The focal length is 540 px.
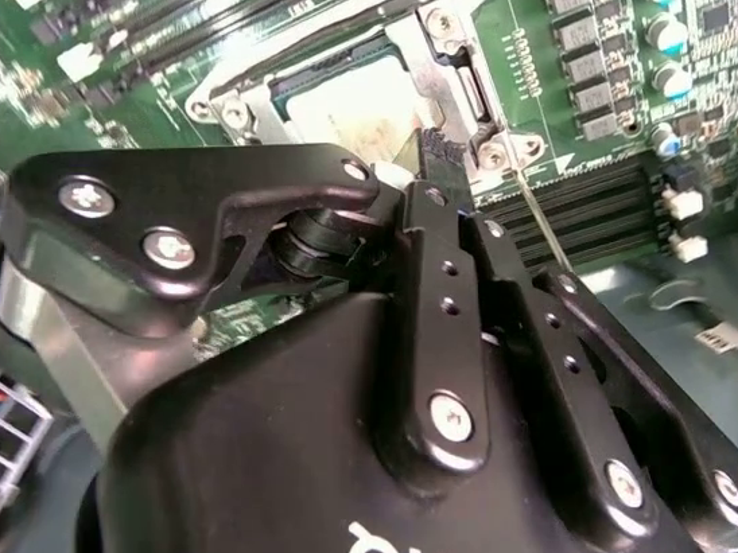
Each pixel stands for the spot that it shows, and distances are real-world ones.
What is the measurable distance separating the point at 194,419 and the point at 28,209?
0.04 meters

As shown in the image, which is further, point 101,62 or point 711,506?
point 101,62

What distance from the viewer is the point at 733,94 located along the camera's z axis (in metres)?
0.16

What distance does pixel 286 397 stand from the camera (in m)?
0.07

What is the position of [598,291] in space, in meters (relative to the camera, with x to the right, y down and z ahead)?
(0.093, 0.006, 0.212)

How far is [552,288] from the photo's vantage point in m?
0.12

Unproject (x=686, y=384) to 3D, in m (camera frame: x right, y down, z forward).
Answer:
(0.103, 0.035, 0.169)

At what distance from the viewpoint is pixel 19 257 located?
71 millimetres

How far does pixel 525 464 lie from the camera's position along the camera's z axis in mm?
77

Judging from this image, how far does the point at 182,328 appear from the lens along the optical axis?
0.255 ft

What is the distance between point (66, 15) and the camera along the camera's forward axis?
0.15 meters

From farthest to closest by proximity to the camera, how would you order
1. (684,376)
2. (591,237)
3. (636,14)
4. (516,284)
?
(591,237) → (684,376) → (636,14) → (516,284)

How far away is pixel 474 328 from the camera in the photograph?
0.09 metres

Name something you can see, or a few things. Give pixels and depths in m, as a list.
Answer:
- cpu (345, 106): 0.165 m
- thin socket lever (543, 229): 0.197 m

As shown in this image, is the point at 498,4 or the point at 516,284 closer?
the point at 516,284

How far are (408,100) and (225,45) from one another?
58mm

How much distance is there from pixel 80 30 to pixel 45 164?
0.10 meters
